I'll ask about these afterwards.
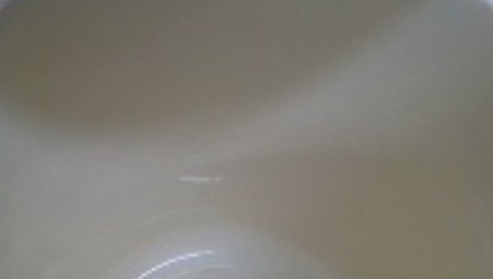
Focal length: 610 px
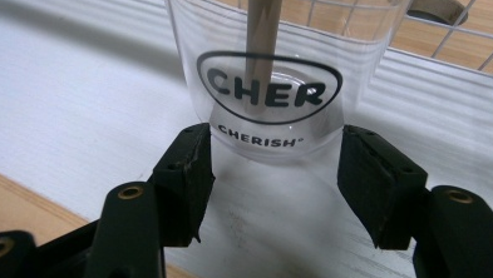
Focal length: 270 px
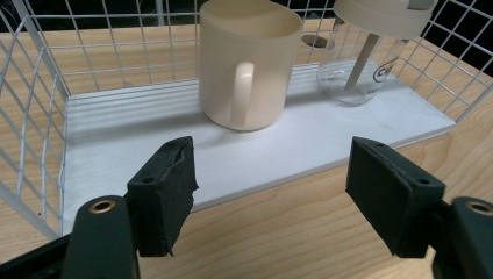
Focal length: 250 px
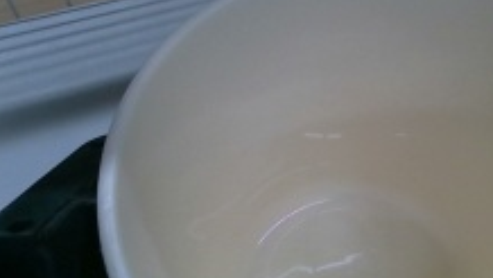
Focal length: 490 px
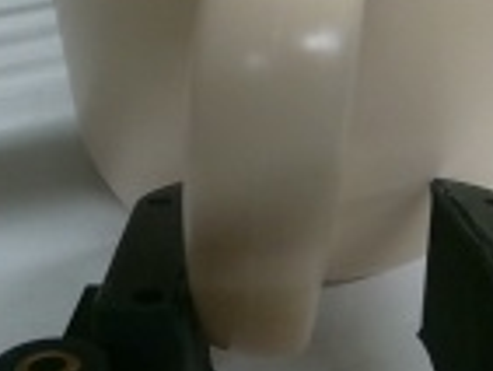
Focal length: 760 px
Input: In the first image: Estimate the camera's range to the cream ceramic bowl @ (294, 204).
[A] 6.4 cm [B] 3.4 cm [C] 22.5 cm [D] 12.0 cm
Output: D
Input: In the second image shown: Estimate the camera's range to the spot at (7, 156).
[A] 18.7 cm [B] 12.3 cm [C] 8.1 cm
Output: B
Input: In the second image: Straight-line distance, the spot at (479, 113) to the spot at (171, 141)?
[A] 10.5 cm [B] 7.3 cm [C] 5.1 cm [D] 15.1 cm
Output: D
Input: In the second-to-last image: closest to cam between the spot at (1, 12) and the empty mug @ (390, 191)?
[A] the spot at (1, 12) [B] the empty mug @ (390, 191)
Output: B
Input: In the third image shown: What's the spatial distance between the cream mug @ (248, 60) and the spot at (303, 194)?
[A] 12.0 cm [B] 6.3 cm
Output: A
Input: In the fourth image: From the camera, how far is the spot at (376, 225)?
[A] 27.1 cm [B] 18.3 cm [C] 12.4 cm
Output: C
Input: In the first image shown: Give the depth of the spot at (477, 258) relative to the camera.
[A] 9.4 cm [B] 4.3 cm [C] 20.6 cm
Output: A
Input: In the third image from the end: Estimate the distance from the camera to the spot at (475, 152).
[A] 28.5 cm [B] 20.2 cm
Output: A
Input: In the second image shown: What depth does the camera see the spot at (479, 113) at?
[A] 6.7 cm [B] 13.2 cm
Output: B
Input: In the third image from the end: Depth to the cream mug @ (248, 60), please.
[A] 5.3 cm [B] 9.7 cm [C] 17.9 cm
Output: C
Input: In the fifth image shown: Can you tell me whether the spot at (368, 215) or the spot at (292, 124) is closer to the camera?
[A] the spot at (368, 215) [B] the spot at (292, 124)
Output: B
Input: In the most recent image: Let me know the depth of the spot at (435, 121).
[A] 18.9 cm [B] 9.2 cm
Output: B
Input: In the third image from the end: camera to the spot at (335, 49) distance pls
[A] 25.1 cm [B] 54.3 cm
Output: A
